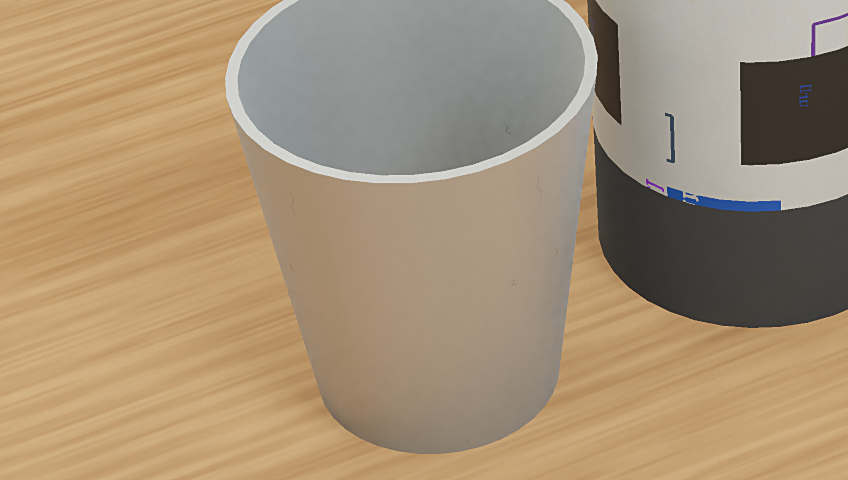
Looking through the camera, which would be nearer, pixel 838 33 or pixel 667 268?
pixel 838 33

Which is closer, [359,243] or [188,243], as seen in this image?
[359,243]

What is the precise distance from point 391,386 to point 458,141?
0.075 meters

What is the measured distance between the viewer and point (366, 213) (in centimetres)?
74.8

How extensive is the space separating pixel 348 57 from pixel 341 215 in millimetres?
76

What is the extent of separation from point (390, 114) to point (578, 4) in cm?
15.1

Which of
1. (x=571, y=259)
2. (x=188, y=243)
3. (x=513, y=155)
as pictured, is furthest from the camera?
(x=188, y=243)

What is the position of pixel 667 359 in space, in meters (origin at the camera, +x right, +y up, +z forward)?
(0.064, -0.032, 0.834)

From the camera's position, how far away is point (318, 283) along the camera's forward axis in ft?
2.551

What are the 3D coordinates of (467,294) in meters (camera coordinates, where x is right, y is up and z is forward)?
(0.011, -0.013, 0.769)

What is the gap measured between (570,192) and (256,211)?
14.7 cm

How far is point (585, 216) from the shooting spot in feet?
2.896

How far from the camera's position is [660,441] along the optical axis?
0.810 metres

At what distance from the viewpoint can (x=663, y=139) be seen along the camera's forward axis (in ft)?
2.663

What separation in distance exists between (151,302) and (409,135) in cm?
9.1

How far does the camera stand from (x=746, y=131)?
800 mm

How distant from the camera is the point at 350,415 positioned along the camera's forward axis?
2.670ft

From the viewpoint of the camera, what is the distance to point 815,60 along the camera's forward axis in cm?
78.7

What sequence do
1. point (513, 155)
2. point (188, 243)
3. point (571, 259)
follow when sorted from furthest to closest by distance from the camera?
point (188, 243), point (571, 259), point (513, 155)

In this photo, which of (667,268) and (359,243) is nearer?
(359,243)

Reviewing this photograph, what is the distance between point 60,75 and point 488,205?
24.2 centimetres

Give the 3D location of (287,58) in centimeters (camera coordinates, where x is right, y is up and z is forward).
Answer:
(-3.5, 4.6, 80.2)

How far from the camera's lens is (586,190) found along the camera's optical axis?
0.892m
